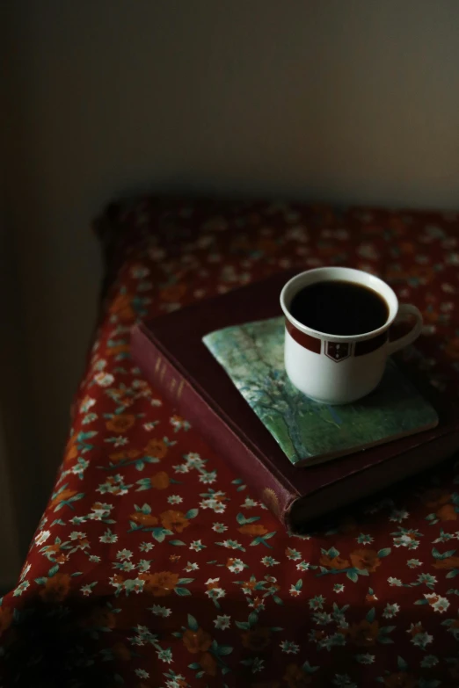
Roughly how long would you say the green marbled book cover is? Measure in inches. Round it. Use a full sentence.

Taking its longest dimension, the green marbled book cover measures about 7 inches.

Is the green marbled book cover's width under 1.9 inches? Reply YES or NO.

NO

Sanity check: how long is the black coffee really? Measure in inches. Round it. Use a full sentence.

The overall length of the black coffee works out to 3 inches.

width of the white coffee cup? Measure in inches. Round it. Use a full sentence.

To fit around the white coffee cup, the fingers should spread 3 inches.

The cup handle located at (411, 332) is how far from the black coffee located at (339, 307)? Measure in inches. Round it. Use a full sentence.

The segment joining the black coffee located at (339, 307) and the cup handle located at (411, 332) has a length of 2 inches.

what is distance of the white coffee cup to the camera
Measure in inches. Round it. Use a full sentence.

The range from the camera to the white coffee cup is 29 inches.

